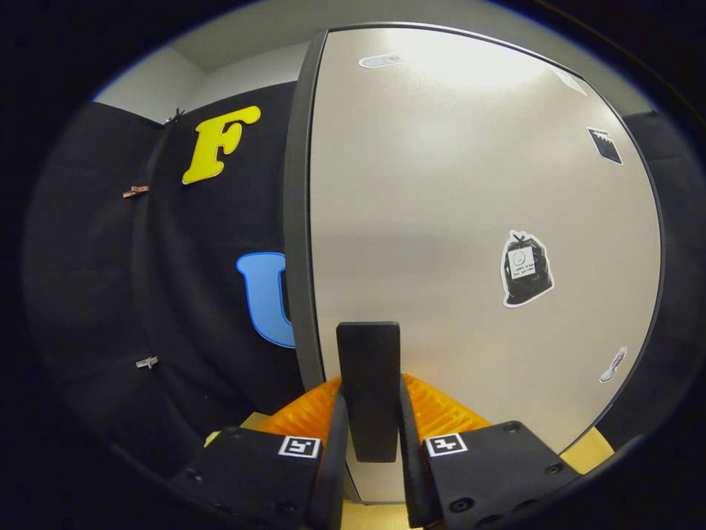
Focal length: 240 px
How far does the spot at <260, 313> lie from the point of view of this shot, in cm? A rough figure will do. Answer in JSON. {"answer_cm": 60}
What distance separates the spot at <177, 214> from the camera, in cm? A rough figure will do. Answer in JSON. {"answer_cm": 61}
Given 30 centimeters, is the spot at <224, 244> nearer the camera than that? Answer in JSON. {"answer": false}
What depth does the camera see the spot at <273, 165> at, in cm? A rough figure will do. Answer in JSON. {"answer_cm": 59}
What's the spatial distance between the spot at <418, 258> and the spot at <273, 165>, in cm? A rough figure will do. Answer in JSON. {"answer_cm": 60}
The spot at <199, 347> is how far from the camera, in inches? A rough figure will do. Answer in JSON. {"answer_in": 25}
